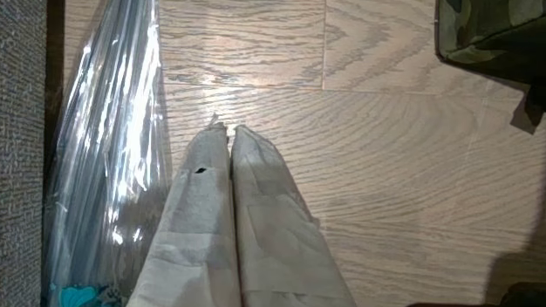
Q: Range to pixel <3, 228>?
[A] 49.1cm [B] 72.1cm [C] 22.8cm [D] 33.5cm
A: D
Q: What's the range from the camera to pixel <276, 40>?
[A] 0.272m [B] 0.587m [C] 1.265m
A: B
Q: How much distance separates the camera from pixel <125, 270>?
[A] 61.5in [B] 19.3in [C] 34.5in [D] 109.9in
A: B
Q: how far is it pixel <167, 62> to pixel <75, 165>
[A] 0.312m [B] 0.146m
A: B
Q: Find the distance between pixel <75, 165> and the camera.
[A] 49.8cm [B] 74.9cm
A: A
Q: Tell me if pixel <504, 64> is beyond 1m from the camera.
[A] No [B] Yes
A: A
